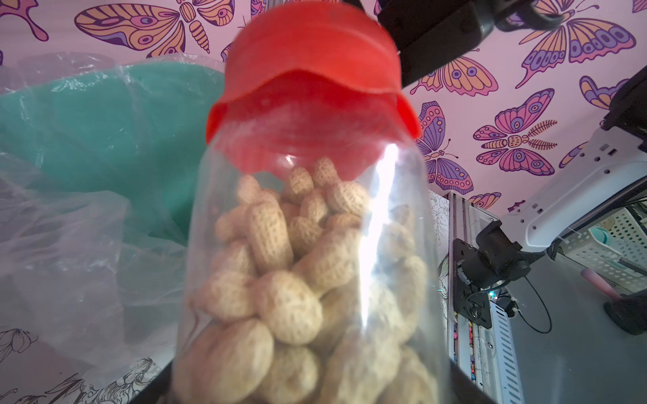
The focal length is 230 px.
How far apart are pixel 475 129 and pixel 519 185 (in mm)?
208

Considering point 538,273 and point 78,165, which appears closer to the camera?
point 78,165

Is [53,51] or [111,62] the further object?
[53,51]

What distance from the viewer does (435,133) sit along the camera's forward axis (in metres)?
0.654

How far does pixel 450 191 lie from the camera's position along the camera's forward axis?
0.731m

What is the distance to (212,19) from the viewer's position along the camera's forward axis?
0.539 m

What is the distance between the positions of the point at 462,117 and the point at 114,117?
2.360 feet

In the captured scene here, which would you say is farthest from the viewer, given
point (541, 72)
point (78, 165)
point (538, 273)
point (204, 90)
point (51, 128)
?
point (538, 273)

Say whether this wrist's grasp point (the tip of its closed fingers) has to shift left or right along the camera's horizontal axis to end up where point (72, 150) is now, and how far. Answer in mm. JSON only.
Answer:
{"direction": "left", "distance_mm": 207}

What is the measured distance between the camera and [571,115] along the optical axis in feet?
1.728

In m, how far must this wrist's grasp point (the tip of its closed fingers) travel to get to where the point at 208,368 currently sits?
0.058

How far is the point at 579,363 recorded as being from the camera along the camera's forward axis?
444 mm

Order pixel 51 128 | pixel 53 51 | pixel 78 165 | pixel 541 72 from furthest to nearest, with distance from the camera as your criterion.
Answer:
pixel 541 72 → pixel 53 51 → pixel 78 165 → pixel 51 128

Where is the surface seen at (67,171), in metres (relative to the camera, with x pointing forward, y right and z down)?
(0.194, -0.209, -0.021)

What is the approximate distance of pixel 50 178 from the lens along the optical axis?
0.177 metres

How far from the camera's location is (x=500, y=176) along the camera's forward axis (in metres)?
0.654

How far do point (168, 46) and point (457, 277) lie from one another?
781 mm

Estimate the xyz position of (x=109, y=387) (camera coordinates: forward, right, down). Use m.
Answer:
(0.259, -0.232, 0.203)

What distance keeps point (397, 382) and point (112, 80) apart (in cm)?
29.3

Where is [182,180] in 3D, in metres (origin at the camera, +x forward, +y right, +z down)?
(0.336, -0.192, -0.024)

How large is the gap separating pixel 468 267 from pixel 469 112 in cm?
37.4

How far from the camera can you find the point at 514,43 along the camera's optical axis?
0.496 meters

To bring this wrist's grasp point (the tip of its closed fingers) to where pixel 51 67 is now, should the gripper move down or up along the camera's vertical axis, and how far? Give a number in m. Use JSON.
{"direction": "up", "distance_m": 0.147}

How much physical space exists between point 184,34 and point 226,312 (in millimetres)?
632

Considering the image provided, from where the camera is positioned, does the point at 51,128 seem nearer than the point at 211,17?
Yes

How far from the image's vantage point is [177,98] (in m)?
0.270

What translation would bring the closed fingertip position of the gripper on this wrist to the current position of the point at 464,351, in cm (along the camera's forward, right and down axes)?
(30.4, 26.8, 20.3)
